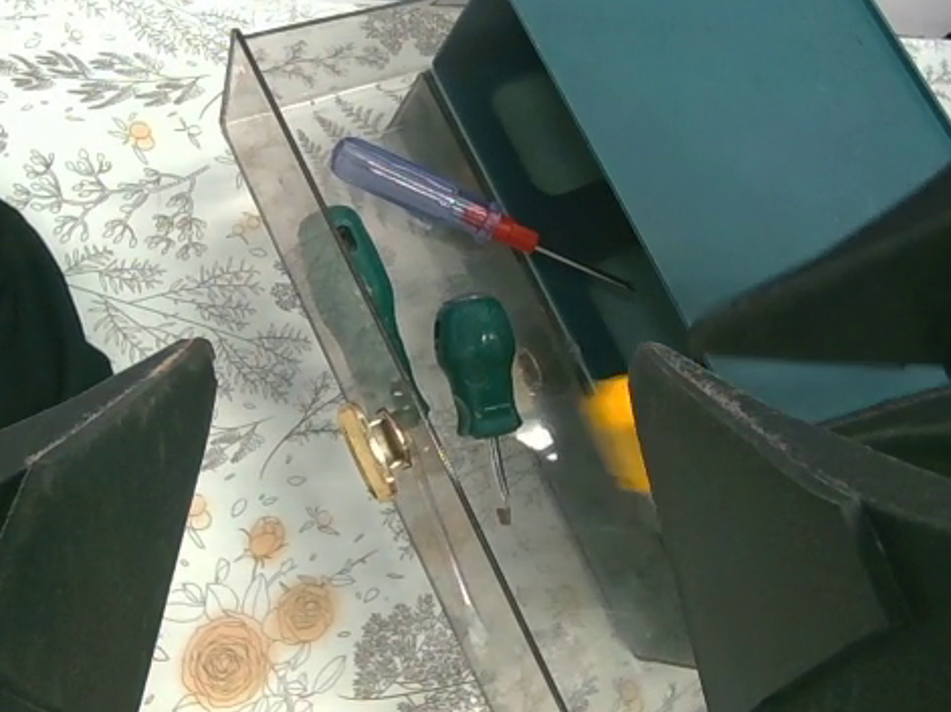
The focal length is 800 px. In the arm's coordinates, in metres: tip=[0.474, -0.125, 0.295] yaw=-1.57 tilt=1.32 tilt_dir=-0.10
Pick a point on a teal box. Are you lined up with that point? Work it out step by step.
Teal box: pixel (697, 105)
Spot straight below the gripper: (222, 521)
Offset right in the image ≈ 0.171 m
Offset up in the image ≈ 0.171 m
Image right, in the arm's axes = (cos(yaw), sin(yaw)) = (cos(-1.57), sin(-1.57)) = (0.001, -1.000)
Image up, in the arm's axes = (-sin(yaw), cos(yaw)) = (1.000, 0.001)
Move = offset right × image right + offset up × image up = 0.171 × (0.001, -1.000) + 0.171 × (1.000, 0.001) = (0.171, -0.171) m
Target = tip + move = (0.474, -0.125) + (0.171, -0.171) = (0.645, -0.296) m
Length of the move = √(0.171² + (-0.171)²) = 0.242 m
Lined up (within 0.02 m)? 0.242 ≥ 0.02, so no
